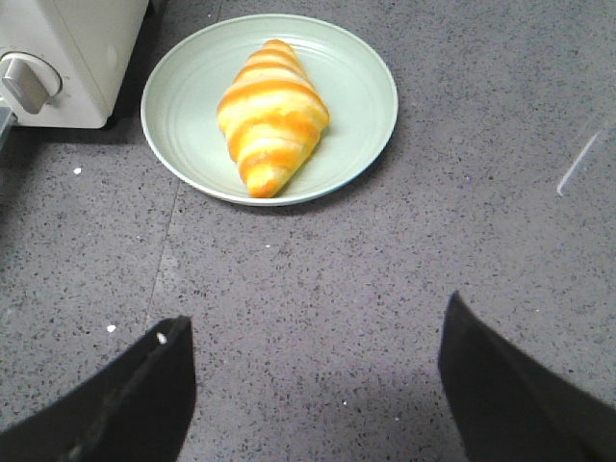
Question: To push the plate at (187, 84) aside, should the gripper travel along the right or left part of the frame?
(a) left
(b) right
Answer: a

Question: For the part of the plate at (187, 84) to be deleted by the crop, which half of the frame should be trimmed off, left or right?
(a) left
(b) right
Answer: a

